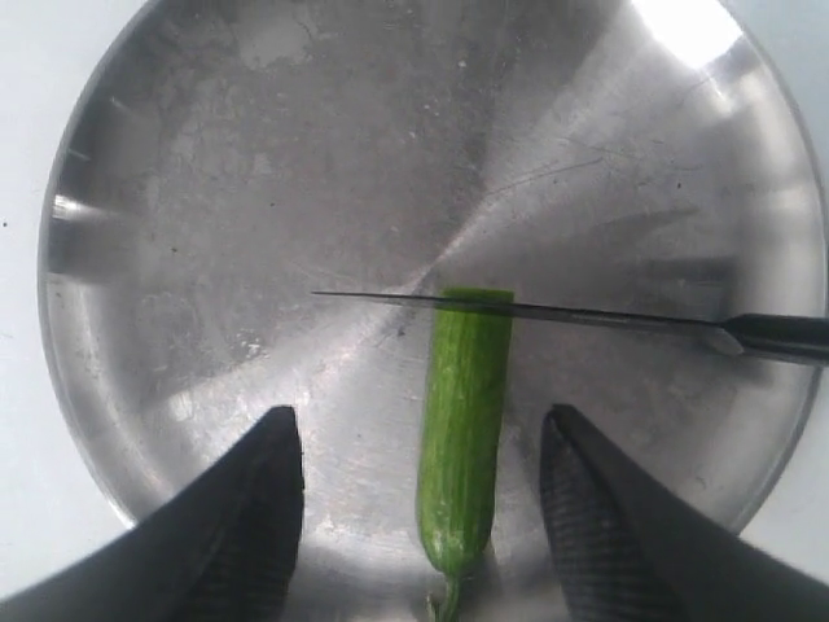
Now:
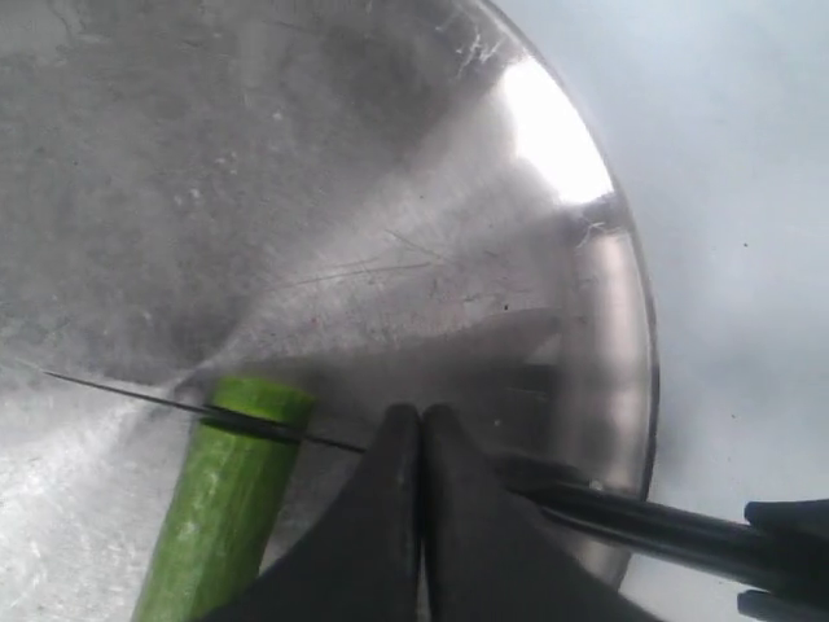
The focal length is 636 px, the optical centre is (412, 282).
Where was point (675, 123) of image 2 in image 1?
out of view
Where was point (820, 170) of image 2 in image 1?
out of view
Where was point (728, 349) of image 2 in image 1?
out of view
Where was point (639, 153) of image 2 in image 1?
[792, 24]
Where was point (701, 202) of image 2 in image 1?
out of view
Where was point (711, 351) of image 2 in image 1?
out of view
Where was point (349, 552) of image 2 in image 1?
on the gripper
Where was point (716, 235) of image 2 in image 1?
out of view
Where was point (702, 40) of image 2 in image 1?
out of view
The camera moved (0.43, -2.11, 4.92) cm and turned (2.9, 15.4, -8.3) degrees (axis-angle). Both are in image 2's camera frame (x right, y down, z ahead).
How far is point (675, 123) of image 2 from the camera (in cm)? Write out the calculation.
Match in image 1: out of view, so can't triangulate
Depth ≈ 22.5 cm
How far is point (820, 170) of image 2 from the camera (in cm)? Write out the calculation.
Match in image 1: out of view, so can't triangulate
Depth ≈ 23.8 cm
